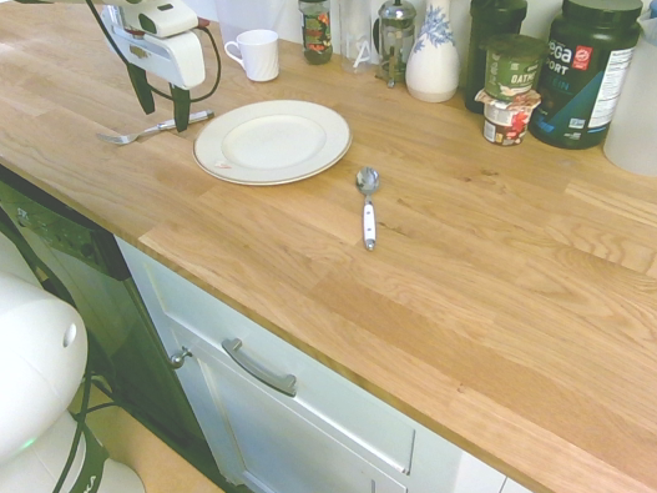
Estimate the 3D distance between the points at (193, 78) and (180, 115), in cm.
9.2
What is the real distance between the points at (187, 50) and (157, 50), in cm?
5.6
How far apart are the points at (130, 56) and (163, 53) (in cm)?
9.4
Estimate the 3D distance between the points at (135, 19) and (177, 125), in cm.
17.7
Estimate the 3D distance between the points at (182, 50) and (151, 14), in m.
0.06
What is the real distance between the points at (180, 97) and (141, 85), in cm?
9.9
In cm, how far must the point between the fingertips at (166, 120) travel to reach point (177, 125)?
5.0
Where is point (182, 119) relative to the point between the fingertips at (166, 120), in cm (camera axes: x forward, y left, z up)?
-3.9, -4.2, -0.4
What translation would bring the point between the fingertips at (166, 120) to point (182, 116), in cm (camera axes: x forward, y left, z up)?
-4.2, -4.3, 0.0
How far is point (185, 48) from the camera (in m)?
0.68
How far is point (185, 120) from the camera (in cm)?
79.3
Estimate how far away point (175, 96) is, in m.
0.75
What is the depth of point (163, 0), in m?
0.68
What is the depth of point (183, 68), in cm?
69.1
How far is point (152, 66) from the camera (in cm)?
73.4
